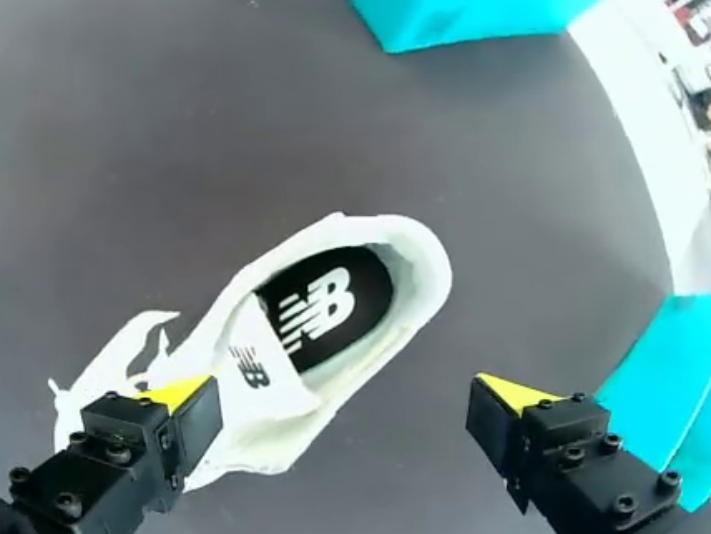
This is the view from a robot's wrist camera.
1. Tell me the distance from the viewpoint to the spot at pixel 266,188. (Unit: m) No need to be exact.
Roughly 0.24 metres.
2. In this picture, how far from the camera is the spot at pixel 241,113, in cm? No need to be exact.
About 24 centimetres.
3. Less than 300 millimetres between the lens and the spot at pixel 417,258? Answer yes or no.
yes
